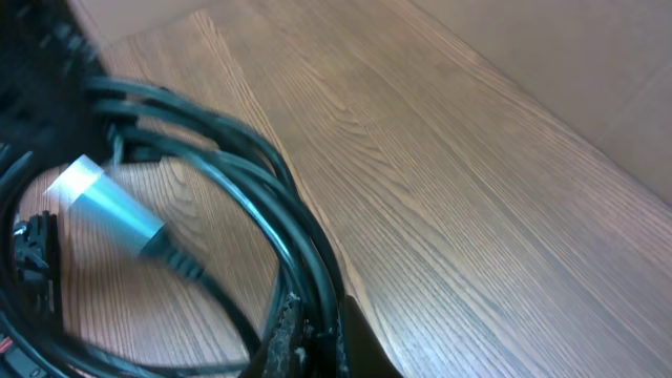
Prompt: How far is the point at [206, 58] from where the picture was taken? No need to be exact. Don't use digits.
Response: Six hundred ninety millimetres

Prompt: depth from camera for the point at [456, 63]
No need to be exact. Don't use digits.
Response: Five hundred ninety millimetres

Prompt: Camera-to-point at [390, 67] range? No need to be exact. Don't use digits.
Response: Six hundred six millimetres

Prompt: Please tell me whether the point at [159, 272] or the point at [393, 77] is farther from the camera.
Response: The point at [393, 77]

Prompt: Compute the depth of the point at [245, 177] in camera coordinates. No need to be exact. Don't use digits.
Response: One hundred two millimetres

